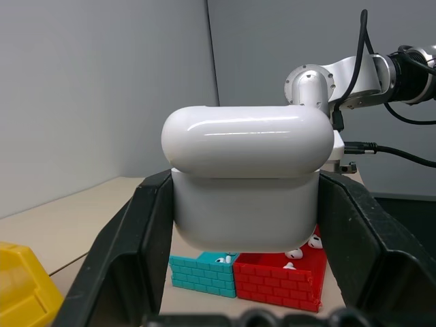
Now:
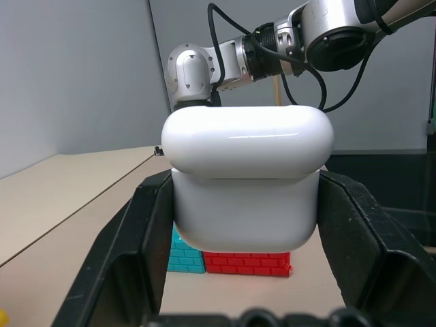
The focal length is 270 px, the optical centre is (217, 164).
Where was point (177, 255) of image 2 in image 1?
[210, 277]
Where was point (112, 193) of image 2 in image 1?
hidden
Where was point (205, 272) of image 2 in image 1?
[235, 297]
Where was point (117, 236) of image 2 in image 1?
on the gripper
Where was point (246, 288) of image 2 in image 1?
hidden
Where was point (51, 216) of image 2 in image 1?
hidden
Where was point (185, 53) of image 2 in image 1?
moved
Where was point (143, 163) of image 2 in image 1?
hidden
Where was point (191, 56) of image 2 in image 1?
moved
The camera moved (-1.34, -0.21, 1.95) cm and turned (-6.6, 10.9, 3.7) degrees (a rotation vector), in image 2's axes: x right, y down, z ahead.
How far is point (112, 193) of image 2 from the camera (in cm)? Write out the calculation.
Same point in image 1: hidden, so can't triangulate
Depth by eye ≈ 46.6 cm
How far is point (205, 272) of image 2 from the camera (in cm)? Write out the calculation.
Same point in image 1: (235, 297)
Lens distortion: small
With the camera's turn undone = (235, 297) rotated by (6.6, -10.9, -3.7) degrees = (191, 261)
Disparity in x = 191 − 205 = -14 px
Pixels from centre = 191 − 217 = -26 px
Depth = (focal length × move right − pixels from centre × move ahead) / disparity = (270 × (-1.34) − (-26) × 1.95) / (-14) = (-361.8 − (-50.7)) / (-14) = -311.1 / (-14) = 22.2 cm
